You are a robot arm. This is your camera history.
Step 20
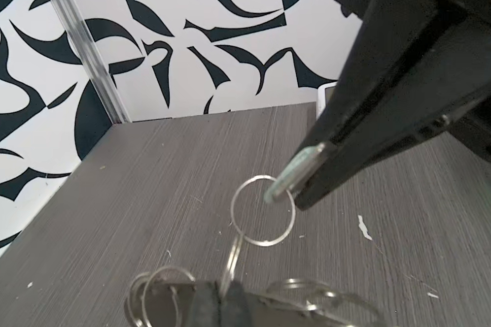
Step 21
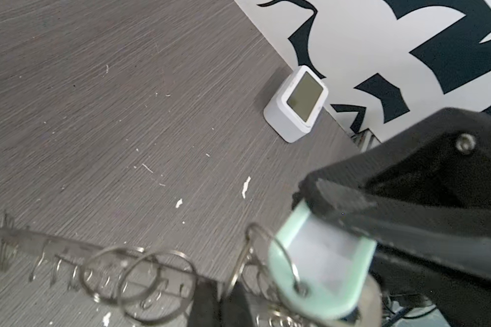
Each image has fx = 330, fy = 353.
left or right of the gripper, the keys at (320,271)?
Right

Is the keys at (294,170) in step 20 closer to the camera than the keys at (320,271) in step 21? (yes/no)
No

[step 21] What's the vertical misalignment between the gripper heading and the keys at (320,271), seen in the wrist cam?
Up 1.3 cm

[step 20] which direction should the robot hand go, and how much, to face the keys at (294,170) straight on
Right 2.9 cm, up 1.8 cm

